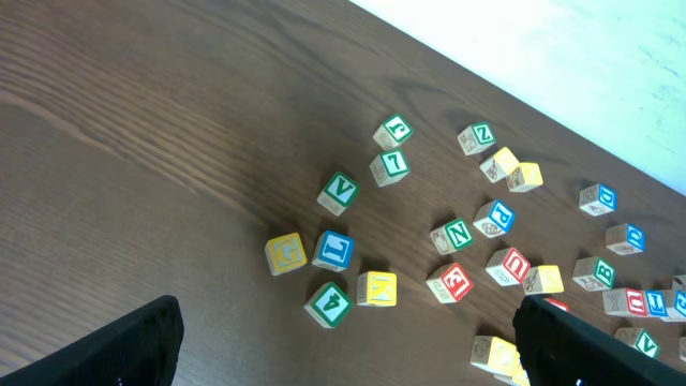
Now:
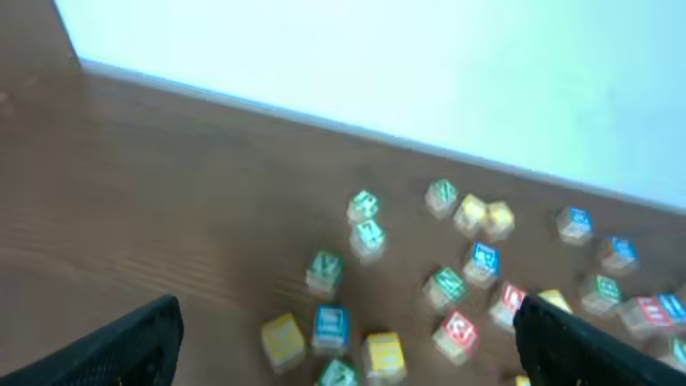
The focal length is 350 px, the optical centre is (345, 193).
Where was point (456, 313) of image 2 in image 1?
[456, 268]
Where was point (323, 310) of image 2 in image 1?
[330, 236]
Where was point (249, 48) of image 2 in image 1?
out of view
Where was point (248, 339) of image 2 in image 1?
[251, 245]
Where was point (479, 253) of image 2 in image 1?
[496, 213]
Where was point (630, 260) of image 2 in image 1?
[637, 251]
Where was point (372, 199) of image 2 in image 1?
[404, 129]
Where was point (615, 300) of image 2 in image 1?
[606, 287]
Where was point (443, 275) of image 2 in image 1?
[454, 227]
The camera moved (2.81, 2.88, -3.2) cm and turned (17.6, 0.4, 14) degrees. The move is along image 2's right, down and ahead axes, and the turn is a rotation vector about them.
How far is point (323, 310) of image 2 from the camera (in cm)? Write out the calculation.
Same point in image 1: (330, 236)
Lens distortion: small
Without the rotation = (330, 236) rotated by (-17.6, -0.4, -14) degrees = (352, 355)
Parallax in y = 355 - 310 = 45 px
Pixels from centre = 355 - 193 = 162 px
Depth = (focal length × move down - pixels from centre × move ahead) / parallax = (350 × 2.88 - 162 × (-3.2)) / 45 = (1008 - (-518.4)) / 45 = 1526.4 / 45 = 33.9 cm
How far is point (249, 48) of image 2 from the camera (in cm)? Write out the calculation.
Same point in image 1: out of view, so can't triangulate
Depth by eye ≈ 52.8 cm
